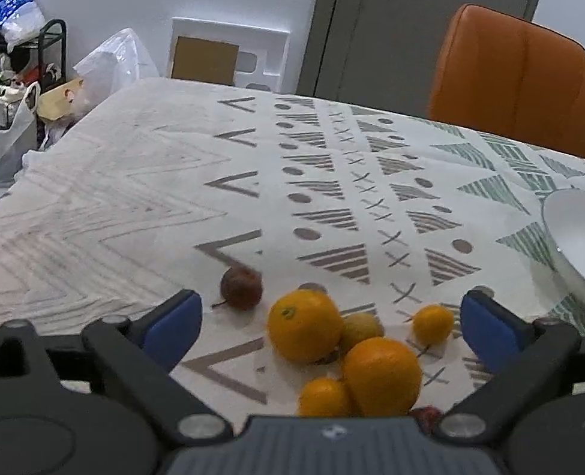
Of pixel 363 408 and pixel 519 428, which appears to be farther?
pixel 363 408

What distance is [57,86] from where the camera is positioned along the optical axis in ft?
5.123

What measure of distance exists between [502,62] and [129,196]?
733mm

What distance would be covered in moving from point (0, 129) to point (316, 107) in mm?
1370

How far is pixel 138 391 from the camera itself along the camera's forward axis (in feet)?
0.235

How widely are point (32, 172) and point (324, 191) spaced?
0.241 metres

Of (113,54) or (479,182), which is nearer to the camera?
(479,182)

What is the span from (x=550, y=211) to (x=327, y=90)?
1.467 metres

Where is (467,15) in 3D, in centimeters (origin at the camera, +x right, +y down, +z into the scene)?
(31.2, -39.8, 68.9)

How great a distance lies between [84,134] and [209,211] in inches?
6.43

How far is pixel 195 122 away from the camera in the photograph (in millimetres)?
425

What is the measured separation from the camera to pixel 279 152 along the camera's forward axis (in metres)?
0.402

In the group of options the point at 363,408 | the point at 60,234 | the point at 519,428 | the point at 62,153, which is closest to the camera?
the point at 519,428

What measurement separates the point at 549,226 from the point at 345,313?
0.646 ft

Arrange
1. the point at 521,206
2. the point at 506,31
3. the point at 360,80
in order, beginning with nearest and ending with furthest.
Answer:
the point at 521,206, the point at 506,31, the point at 360,80

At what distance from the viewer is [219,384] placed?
21.0 cm

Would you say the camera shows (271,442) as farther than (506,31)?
No

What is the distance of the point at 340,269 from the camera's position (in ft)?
0.949

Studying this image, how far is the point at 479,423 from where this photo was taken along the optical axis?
0.061 meters

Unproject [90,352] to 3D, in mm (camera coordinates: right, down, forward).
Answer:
(-44, 26, 88)

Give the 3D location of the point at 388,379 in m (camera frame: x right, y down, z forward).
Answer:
(0.042, 0.065, 0.192)

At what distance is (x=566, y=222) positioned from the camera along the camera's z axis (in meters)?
0.355

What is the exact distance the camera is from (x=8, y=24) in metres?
1.277
